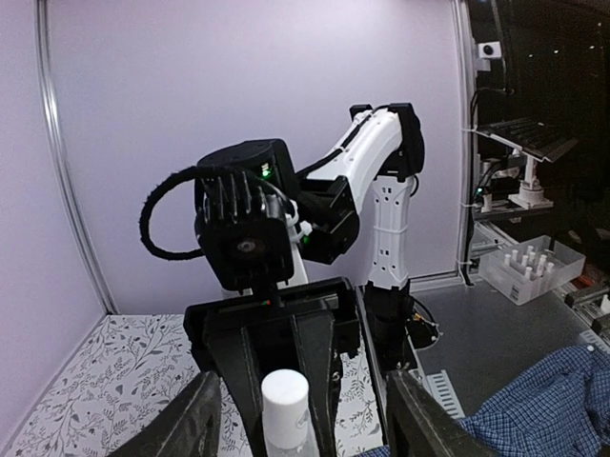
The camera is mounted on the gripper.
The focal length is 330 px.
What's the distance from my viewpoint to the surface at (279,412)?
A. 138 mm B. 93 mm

B. 93 mm

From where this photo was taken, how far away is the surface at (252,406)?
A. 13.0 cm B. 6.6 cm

A. 13.0 cm

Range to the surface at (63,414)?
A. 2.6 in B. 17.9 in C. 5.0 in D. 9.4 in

B. 17.9 in

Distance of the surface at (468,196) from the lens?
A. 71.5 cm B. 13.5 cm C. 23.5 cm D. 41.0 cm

A. 71.5 cm

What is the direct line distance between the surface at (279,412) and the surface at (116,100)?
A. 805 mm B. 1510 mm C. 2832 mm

A. 805 mm

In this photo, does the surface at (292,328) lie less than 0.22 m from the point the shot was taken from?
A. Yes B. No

A. Yes

